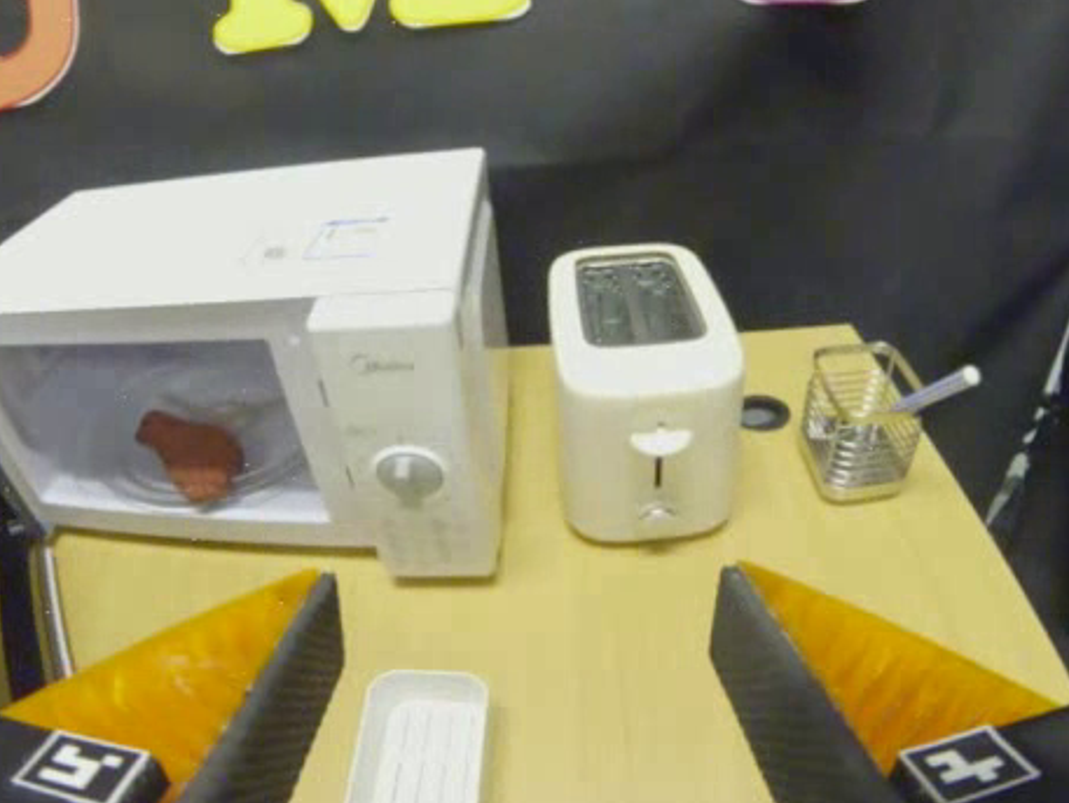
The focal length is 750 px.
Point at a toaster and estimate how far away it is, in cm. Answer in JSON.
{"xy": [639, 314], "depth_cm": 53.4}
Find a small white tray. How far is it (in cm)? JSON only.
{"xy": [422, 740], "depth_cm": 36.8}
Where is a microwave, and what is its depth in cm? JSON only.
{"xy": [202, 366], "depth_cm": 70.4}
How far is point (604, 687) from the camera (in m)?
0.405
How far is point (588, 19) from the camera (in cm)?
75.7
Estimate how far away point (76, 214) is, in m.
0.617
